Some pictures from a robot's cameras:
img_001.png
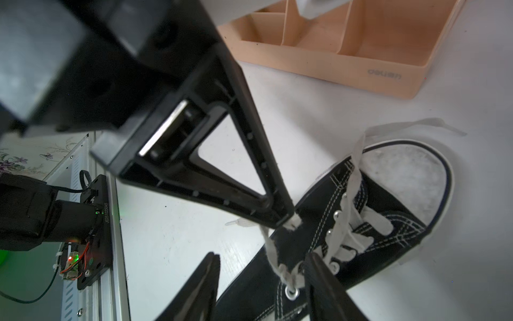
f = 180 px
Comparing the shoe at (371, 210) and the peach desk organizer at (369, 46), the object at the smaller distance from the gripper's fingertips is the shoe.
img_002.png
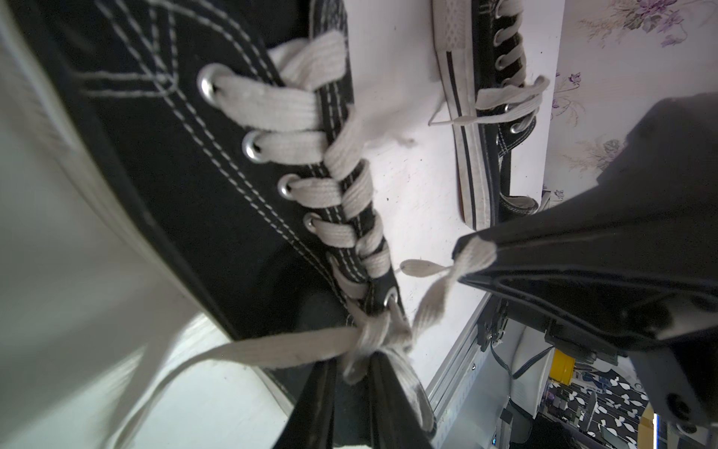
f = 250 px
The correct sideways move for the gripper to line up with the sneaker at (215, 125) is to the left.
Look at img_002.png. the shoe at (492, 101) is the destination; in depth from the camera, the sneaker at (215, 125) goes farther
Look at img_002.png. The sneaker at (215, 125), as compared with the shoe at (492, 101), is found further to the left in the image.
